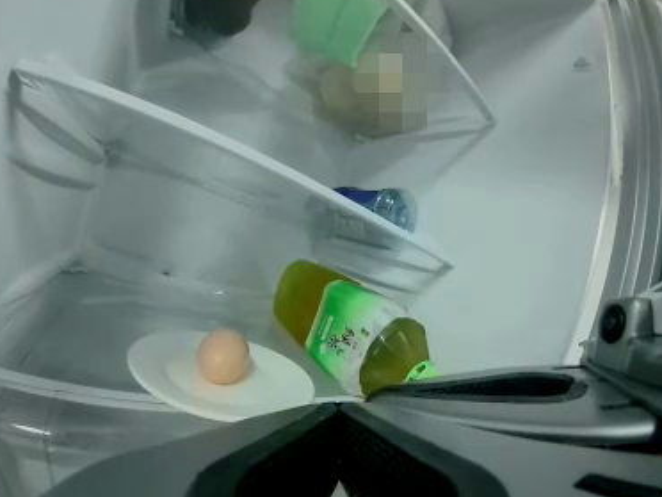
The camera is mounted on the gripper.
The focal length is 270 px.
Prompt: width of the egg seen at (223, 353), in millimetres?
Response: approximately 40 millimetres

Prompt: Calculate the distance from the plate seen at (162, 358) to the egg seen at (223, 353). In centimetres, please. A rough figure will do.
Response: approximately 5 centimetres

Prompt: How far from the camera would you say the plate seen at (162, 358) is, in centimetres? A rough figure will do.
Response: approximately 18 centimetres

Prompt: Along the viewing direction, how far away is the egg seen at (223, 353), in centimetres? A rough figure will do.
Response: approximately 19 centimetres

